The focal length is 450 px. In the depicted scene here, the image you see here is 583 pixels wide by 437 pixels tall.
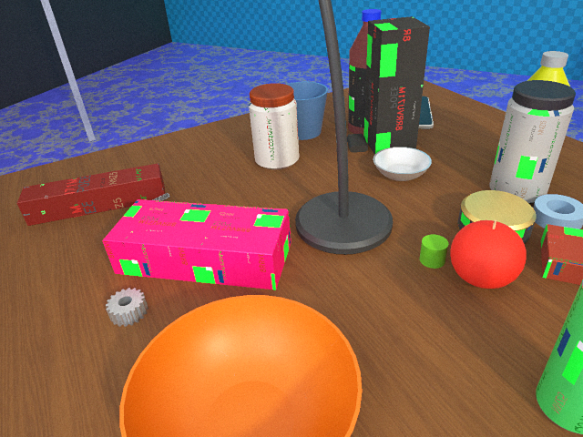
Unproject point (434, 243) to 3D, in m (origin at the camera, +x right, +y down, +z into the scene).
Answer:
(0.162, 0.028, 0.516)

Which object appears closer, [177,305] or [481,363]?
[481,363]

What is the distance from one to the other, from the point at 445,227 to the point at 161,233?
352mm

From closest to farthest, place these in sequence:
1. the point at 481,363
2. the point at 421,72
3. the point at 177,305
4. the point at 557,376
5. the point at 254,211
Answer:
the point at 557,376 < the point at 481,363 < the point at 177,305 < the point at 254,211 < the point at 421,72

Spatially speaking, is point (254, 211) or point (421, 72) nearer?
point (254, 211)

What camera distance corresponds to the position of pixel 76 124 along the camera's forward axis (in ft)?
8.251

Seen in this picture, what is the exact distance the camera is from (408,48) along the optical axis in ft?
2.151

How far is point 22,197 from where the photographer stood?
628mm

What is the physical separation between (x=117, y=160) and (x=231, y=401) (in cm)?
53.5

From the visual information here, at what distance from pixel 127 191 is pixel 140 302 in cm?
22.7

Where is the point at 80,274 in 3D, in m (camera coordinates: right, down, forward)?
(-0.254, 0.068, 0.548)

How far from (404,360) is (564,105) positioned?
1.176ft

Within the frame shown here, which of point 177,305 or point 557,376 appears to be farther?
point 177,305

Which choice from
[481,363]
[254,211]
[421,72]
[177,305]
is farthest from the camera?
[421,72]

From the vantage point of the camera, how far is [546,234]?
0.524m

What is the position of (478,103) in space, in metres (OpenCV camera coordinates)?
(0.372, -0.229, 0.902)

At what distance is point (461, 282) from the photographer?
0.500 metres

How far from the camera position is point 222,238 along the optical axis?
1.651 ft

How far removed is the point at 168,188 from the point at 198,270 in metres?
0.233

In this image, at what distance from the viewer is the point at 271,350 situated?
42.0 centimetres

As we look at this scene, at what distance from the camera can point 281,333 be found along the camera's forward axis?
42.0 cm

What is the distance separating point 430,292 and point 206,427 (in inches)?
10.44

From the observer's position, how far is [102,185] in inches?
25.26
